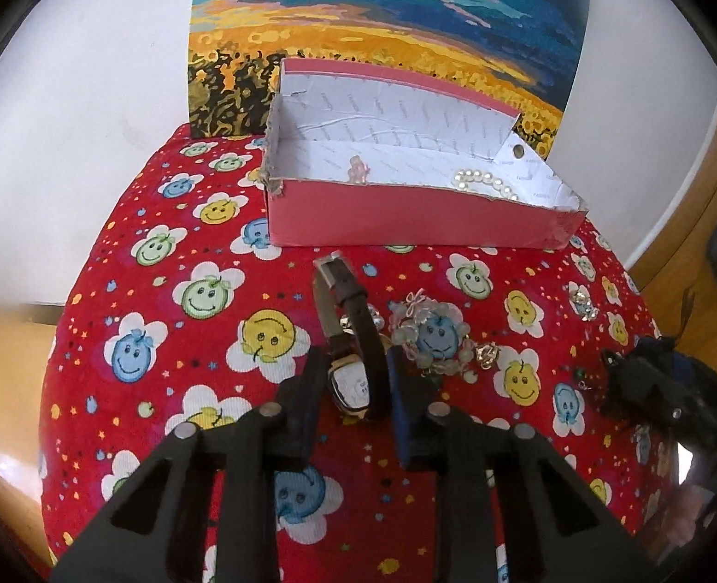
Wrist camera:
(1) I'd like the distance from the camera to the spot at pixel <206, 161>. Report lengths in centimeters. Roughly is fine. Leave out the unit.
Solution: 22
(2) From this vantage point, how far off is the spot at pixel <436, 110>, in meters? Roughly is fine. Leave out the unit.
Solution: 0.25
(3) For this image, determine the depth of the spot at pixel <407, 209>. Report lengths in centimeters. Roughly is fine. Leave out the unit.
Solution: 15
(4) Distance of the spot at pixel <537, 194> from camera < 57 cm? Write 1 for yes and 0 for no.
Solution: 1
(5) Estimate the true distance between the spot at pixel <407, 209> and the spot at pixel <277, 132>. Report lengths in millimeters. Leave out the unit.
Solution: 155
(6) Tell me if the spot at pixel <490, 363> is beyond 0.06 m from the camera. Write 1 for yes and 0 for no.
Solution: 1
